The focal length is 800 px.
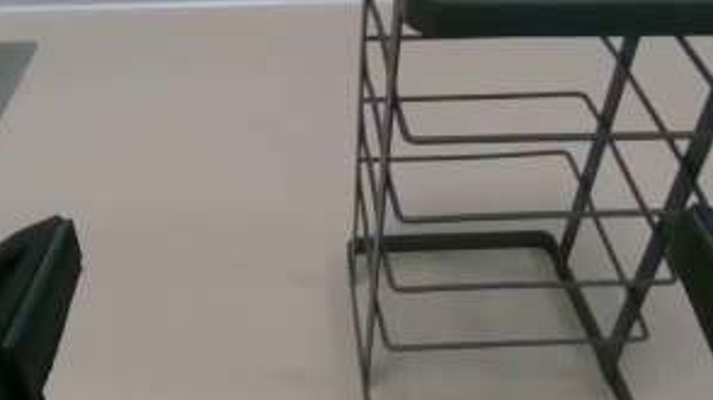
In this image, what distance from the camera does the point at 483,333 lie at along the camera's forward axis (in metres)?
0.409

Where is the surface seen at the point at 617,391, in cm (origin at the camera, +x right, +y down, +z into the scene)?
(12.4, 9.1, 37.6)

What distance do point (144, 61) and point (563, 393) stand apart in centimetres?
44.4

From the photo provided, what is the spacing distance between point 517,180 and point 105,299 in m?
0.270

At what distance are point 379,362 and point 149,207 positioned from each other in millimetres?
193

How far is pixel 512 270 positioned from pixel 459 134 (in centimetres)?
15.4

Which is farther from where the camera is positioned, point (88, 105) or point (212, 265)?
point (88, 105)

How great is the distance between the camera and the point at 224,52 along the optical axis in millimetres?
678

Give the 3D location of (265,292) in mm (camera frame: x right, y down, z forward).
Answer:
(-50, 52, 438)

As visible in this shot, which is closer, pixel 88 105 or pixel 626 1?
pixel 626 1

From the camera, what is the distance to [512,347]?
0.401 m

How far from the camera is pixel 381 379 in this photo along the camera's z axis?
1.256 ft

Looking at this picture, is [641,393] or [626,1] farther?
[641,393]

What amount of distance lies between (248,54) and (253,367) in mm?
351

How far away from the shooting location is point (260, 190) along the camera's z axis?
517 millimetres

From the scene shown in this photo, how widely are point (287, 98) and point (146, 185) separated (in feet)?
0.479

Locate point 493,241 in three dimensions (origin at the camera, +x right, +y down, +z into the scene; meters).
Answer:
(0.079, 0.025, 0.461)

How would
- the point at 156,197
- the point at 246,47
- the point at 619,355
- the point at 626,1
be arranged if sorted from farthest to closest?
the point at 246,47
the point at 156,197
the point at 619,355
the point at 626,1

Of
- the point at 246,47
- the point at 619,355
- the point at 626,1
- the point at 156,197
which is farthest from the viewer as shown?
the point at 246,47

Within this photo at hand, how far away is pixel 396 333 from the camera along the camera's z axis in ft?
1.337

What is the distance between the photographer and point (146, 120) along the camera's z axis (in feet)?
1.923

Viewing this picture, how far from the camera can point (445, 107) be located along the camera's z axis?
0.607 m

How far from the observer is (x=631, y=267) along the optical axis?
0.457 meters
